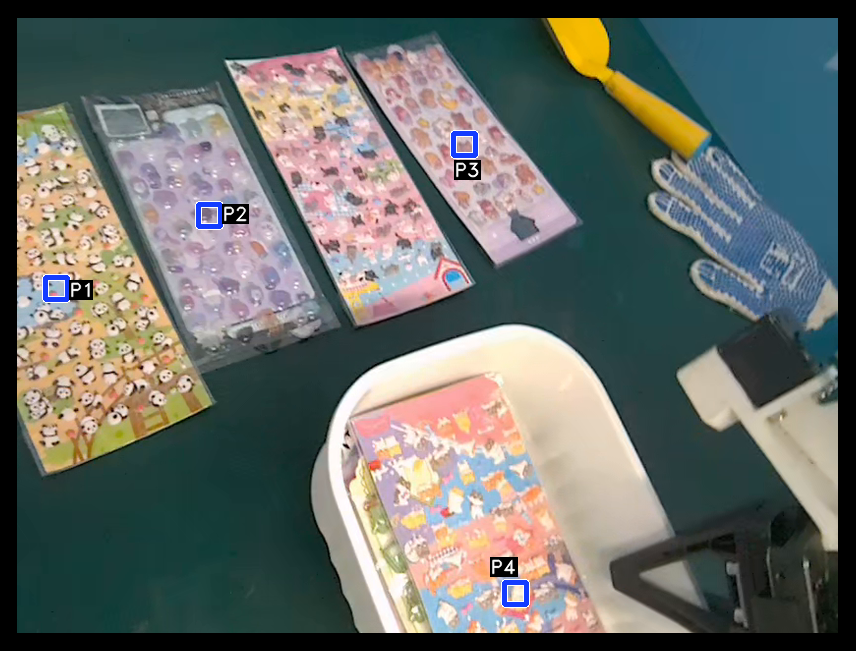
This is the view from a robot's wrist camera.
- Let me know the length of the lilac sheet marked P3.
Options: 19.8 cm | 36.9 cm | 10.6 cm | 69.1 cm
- 19.8 cm
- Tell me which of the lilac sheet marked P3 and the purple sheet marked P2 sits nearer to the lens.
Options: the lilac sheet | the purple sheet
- the purple sheet
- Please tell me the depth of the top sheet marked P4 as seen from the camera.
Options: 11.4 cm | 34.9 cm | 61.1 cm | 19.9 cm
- 34.9 cm
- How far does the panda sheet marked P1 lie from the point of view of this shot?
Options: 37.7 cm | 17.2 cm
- 37.7 cm
